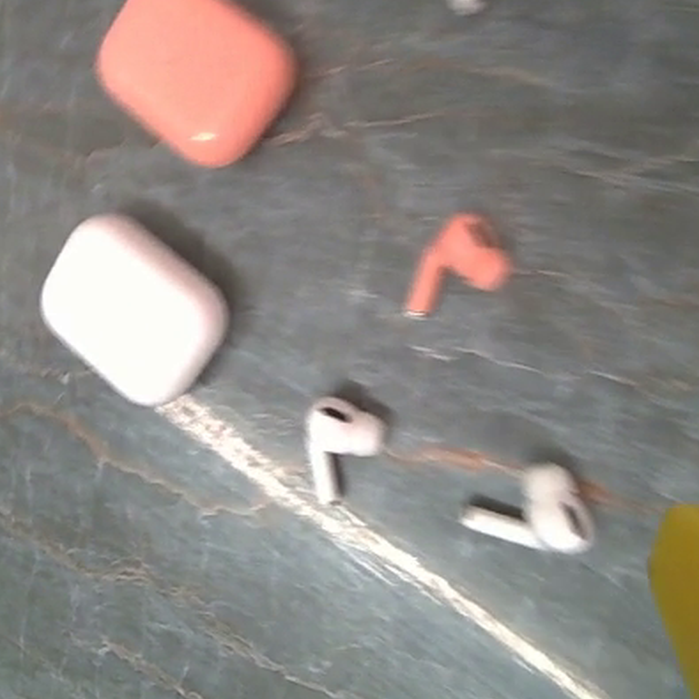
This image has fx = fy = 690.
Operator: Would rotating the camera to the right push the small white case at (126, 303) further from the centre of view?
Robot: yes
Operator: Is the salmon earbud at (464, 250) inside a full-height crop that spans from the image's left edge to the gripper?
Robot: no
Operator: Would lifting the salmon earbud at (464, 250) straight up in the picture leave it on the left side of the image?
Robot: no
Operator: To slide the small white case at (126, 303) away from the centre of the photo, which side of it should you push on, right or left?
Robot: right
